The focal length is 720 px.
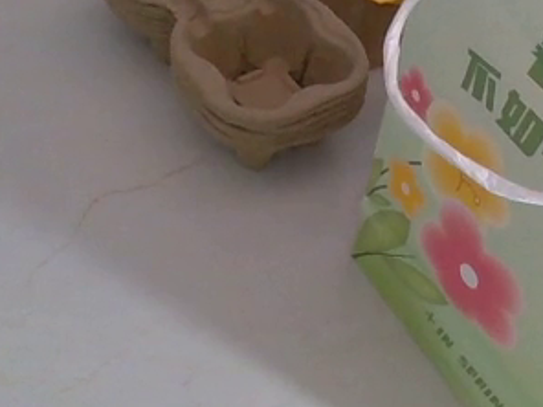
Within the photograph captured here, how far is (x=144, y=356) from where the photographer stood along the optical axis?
38.1 cm

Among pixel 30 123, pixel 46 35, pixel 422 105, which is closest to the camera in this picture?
pixel 422 105

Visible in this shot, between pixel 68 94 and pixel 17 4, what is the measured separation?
10.0cm

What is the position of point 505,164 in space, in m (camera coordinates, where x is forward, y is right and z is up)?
(0.261, 0.087, 0.015)

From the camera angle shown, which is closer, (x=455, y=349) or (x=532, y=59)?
(x=532, y=59)

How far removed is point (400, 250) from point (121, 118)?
0.212 m

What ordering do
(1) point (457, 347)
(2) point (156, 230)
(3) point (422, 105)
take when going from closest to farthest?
(3) point (422, 105) → (1) point (457, 347) → (2) point (156, 230)

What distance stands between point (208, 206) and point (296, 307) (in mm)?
85

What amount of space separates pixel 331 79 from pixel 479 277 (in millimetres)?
180

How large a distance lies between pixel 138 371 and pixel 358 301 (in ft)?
0.411

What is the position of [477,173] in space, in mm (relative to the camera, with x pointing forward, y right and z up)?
(166, 49, 7)

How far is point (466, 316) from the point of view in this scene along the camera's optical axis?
0.334 metres

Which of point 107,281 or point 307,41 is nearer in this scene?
point 107,281

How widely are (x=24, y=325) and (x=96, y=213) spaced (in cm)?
7.8

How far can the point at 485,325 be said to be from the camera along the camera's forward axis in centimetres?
32.1

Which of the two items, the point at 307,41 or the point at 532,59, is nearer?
the point at 532,59

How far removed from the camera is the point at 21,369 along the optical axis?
37.3 cm

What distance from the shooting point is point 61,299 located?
0.398 metres

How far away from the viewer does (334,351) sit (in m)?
0.389

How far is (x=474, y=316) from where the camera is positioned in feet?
1.073

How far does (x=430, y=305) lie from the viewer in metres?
0.363

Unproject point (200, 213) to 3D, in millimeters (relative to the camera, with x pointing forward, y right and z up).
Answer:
(438, -41, -6)

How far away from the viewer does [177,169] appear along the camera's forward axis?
45.6 centimetres
